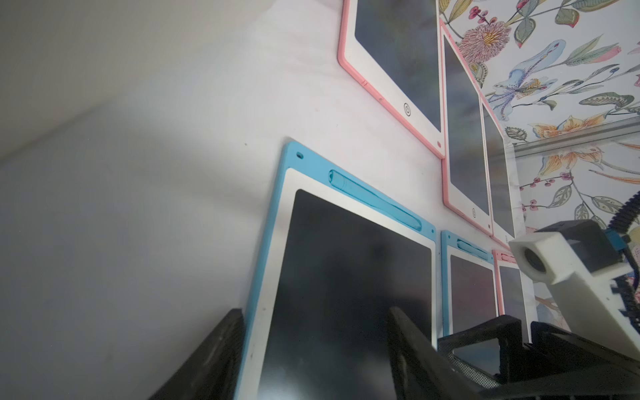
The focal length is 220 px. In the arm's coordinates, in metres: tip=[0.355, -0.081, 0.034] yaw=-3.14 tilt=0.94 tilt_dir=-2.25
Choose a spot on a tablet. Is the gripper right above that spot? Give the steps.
Tablet: at (347, 259)
Spot straight below the gripper: (291, 312)
Offset right in the image ≈ 0.042 m
Offset up in the image ≈ 0.022 m
Image right, in the arm's axes = (cos(yaw), sin(yaw)) = (cos(-3.14), sin(-3.14)) = (-1.000, -0.002)
Image up, in the arm's axes = (-sin(yaw), cos(yaw)) = (0.002, -1.000)
Move = offset right * image right + offset up * image up = 0.042 * (-1.000, -0.002) + 0.022 * (0.002, -1.000) = (-0.042, -0.022) m
New position = tip + move = (0.355, -0.081) + (-0.042, -0.022) = (0.313, -0.103) m
Length of the move = sqrt((-0.042)^2 + (-0.022)^2) = 0.047 m
Lined up (within 0.02 m)? 0.047 >= 0.02, so no
